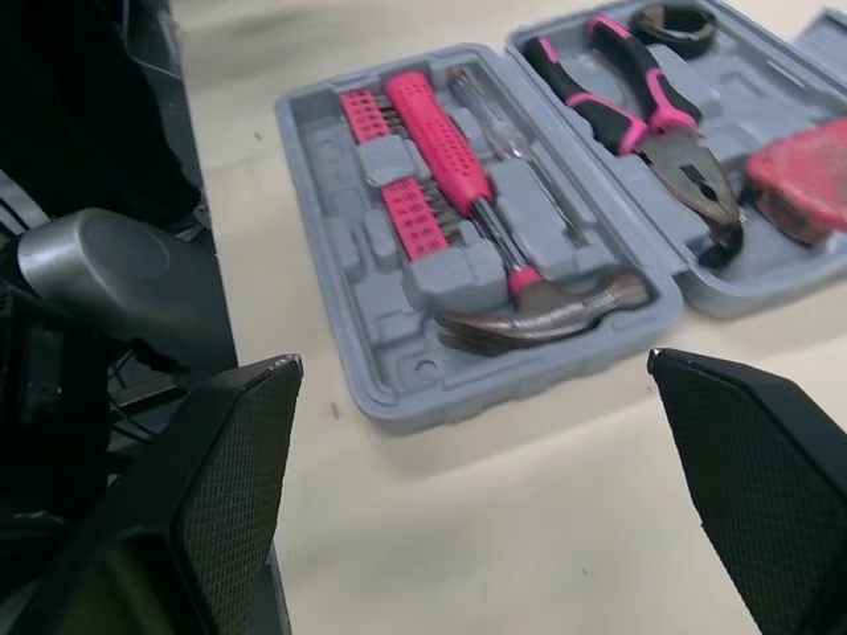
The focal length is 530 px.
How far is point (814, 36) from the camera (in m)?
0.26
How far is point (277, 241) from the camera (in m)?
0.24
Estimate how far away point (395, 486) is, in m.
0.17
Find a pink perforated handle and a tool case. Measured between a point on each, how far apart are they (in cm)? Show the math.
Pink perforated handle: at (447, 155), depth ≈ 24.1 cm
Tool case: at (760, 89), depth ≈ 26.0 cm
Gap in the image plane ≈ 16.1 cm
Depth gap = 26.0 - 24.1 = 1.9 cm
Straight-line distance = sqrt(gap in the image plane^2 + depth gap^2) = sqrt(16.1^2 + 1.9^2) = 16.2 cm
